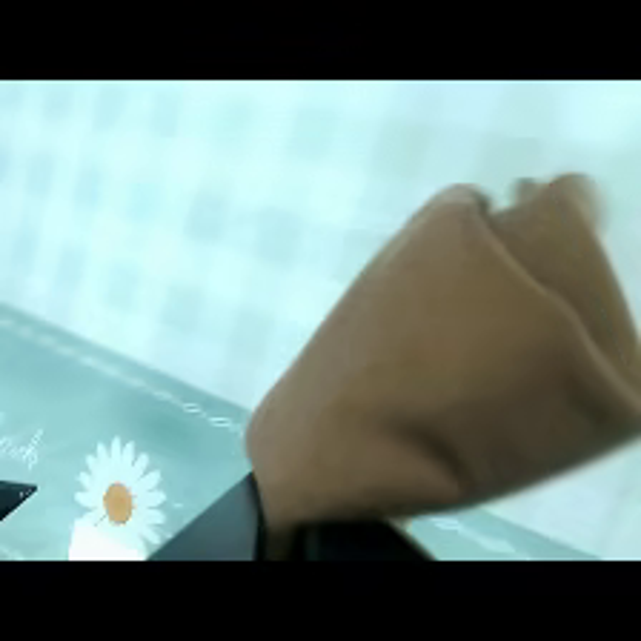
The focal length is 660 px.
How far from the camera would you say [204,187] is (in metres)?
0.55

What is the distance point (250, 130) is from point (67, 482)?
37.6 centimetres

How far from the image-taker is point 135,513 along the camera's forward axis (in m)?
0.59

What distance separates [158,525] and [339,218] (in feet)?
1.01

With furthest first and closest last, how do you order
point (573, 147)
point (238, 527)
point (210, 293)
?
point (210, 293) > point (573, 147) > point (238, 527)

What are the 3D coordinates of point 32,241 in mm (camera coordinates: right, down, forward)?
(-254, -119, 679)

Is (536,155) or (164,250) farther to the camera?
(164,250)

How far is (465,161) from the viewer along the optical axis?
0.43 m

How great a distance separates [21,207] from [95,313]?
0.536ft

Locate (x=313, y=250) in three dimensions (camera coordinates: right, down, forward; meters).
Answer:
(0.026, -0.081, 0.498)

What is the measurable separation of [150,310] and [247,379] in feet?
0.40

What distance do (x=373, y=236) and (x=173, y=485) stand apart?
0.896 feet

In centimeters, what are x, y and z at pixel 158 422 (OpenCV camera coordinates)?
(-10.6, 5.8, 57.9)

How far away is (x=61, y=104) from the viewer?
657 millimetres

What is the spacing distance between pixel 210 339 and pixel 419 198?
0.673ft

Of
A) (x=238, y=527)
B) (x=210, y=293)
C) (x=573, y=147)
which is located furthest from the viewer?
(x=210, y=293)

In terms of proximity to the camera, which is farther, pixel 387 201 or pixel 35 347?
pixel 35 347

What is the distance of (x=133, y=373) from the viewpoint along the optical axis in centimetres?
59.7

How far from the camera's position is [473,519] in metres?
0.44

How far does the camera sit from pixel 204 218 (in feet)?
1.82

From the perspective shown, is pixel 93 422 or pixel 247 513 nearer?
pixel 247 513

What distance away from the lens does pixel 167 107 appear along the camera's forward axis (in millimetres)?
578

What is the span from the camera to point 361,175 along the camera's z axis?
0.48m
